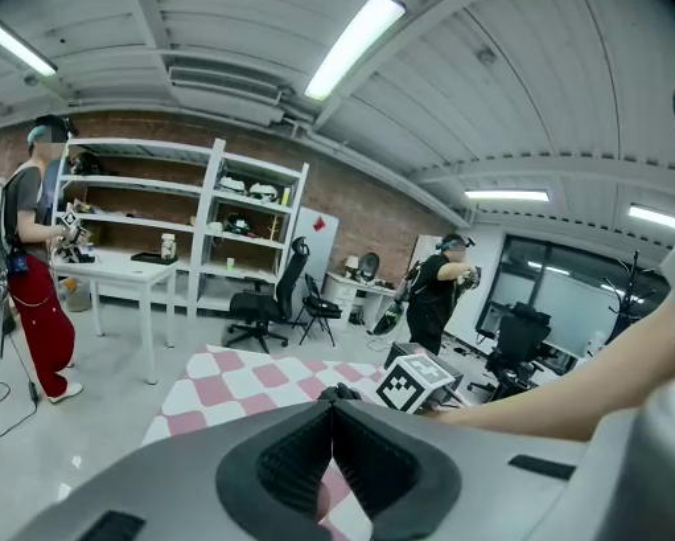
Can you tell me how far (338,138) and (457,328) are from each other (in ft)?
14.618

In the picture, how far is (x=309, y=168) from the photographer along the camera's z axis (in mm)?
3003

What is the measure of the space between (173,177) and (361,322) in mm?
3775

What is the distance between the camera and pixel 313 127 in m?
2.558

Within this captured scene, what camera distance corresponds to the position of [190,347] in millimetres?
1516

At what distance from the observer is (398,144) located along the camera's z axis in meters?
2.782

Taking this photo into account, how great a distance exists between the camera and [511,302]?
3.248 m

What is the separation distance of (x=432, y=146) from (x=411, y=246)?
1966mm

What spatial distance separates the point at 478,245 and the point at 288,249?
3989 mm

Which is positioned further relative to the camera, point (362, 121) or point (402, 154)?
point (402, 154)

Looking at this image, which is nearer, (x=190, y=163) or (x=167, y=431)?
(x=167, y=431)

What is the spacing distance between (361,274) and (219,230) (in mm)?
2255

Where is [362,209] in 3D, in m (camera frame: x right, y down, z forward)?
(0.434, -1.064, 3.454)

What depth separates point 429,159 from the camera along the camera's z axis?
2.880 metres

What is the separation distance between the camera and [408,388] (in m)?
0.208

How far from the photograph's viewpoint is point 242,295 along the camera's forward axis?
1.918 meters

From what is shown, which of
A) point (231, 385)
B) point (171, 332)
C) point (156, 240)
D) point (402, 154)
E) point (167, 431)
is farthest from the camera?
point (402, 154)

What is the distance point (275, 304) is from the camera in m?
2.017

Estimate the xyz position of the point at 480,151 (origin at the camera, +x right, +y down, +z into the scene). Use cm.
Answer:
(186.8, -163.6, 219.5)

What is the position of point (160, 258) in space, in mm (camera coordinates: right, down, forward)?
(-1308, -131, 1204)

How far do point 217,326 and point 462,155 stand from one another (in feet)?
12.882

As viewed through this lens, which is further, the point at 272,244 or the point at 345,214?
the point at 345,214

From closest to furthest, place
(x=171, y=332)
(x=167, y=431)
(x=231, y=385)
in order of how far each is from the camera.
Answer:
(x=167, y=431) → (x=231, y=385) → (x=171, y=332)
